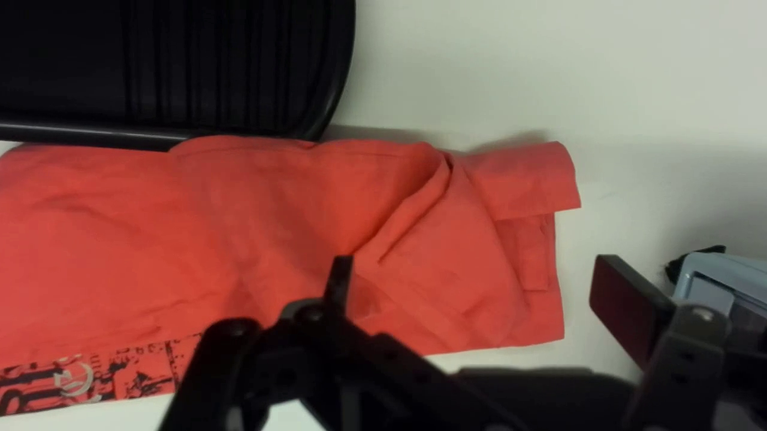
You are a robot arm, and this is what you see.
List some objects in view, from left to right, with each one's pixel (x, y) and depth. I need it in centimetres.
1. red cloth: [102, 250]; 27.0 cm
2. black plastic tray: [157, 75]; 26.2 cm
3. gray plastic device: [734, 286]; 25.0 cm

